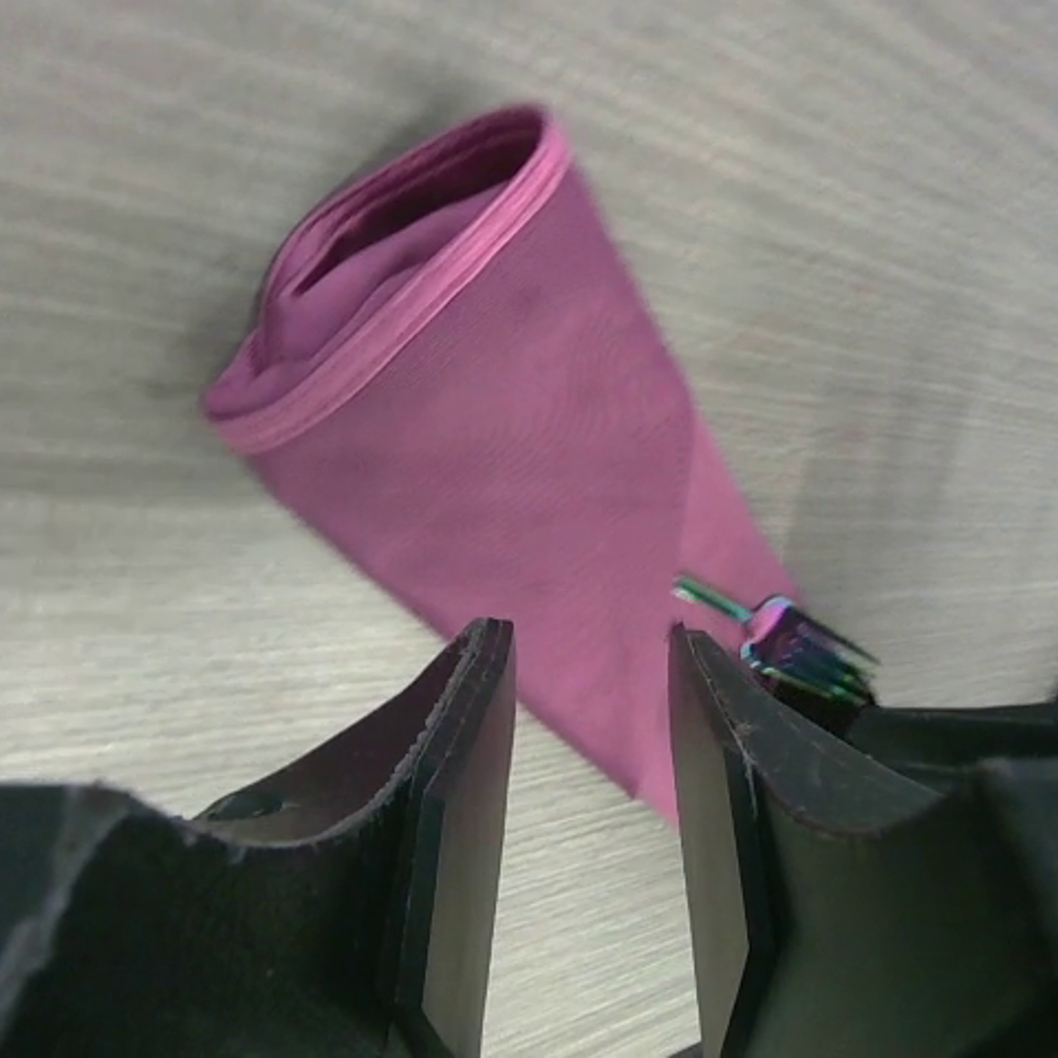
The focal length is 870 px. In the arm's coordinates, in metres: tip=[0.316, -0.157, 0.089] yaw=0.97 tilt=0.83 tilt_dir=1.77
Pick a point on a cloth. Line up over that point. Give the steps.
Cloth: at (452, 386)
Where the gripper would land: (431, 550)
Error right in the picture ≈ 0.001 m
Error up in the picture ≈ 0.038 m
Picture right, in the arm's axes = (cos(yaw), sin(yaw)) = (cos(0.97), sin(0.97)) = (0.565, 0.825)
Picture up, in the arm's axes = (-sin(yaw), cos(yaw)) = (-0.825, 0.565)
Move = error right × picture right + error up × picture up = 0.001 × (0.565, 0.825) + 0.038 × (-0.825, 0.565) = (-0.031, 0.022) m
New position = tip + move = (0.316, -0.157) + (-0.031, 0.022) = (0.285, -0.135) m
Distance to move = √((-0.031)² + 0.022²) = 0.038 m
Already lined up (within 0.02 m)? 0.038 ≥ 0.02, so no
